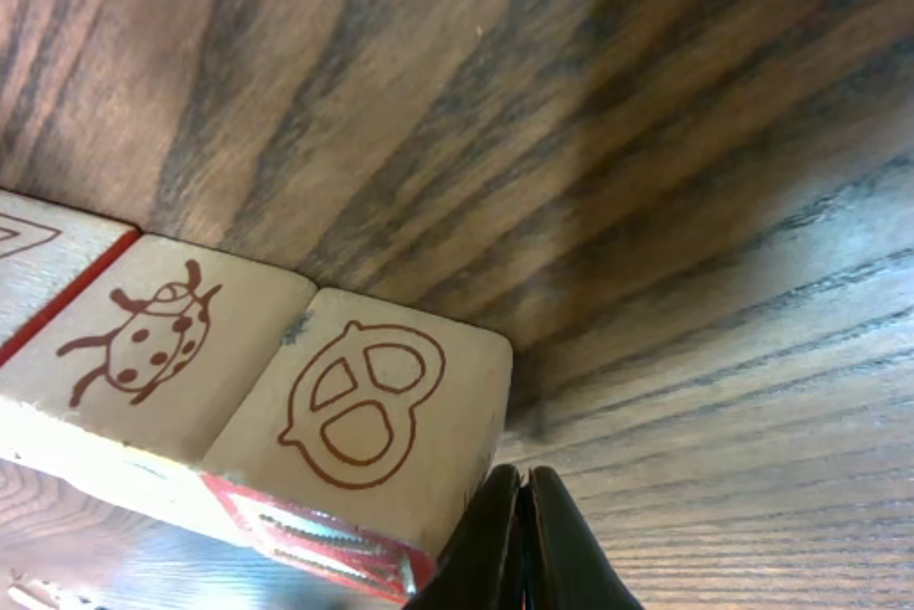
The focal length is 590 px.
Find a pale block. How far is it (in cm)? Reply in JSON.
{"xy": [358, 438], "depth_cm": 7.0}
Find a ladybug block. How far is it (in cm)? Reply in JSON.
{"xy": [152, 346], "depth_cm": 7.5}
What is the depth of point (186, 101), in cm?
6.7
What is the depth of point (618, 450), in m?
0.10
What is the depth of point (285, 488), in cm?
6.5
